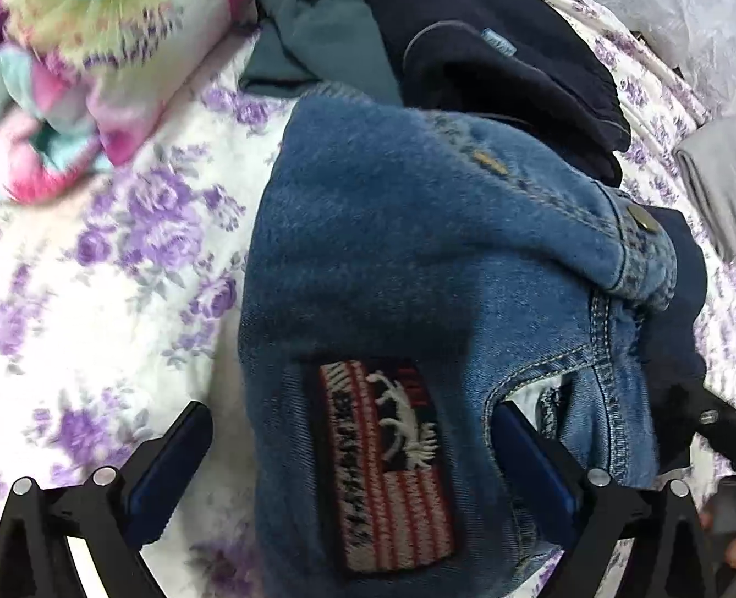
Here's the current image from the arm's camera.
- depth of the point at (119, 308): 11.3 cm.
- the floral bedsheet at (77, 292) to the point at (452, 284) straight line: 14.8 cm.
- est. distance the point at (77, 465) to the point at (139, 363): 5.4 cm.
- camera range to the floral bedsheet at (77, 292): 10.5 cm.
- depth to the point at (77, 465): 8.4 cm.
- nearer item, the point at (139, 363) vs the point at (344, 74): The point at (139, 363).
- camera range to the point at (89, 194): 11.7 cm.
